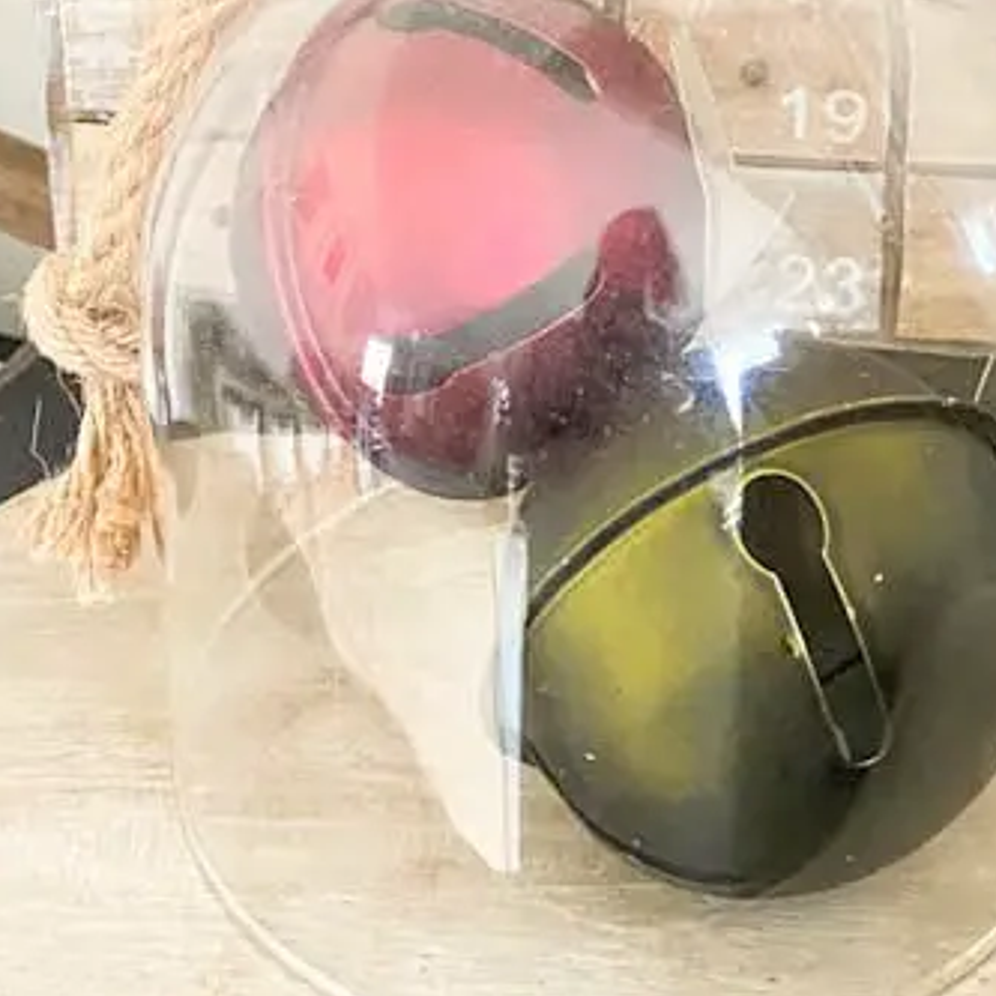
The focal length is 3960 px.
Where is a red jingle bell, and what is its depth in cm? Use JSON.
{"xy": [474, 219], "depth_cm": 75.3}
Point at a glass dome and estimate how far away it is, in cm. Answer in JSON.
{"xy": [635, 459], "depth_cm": 73.2}
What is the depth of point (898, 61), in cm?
84.2
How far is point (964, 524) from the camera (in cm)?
73.1
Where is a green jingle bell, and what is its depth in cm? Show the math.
Pixel: (782, 620)
Edges: (608, 841), (958, 405)
Span in the image = √((958 − 608)² + (841 − 405)²) = 559 px
True span ≈ 10.2 cm
Depth = focal length × true span / span in the image = 3960 × 10.2 / 559 = 72.3 cm
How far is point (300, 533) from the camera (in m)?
0.844
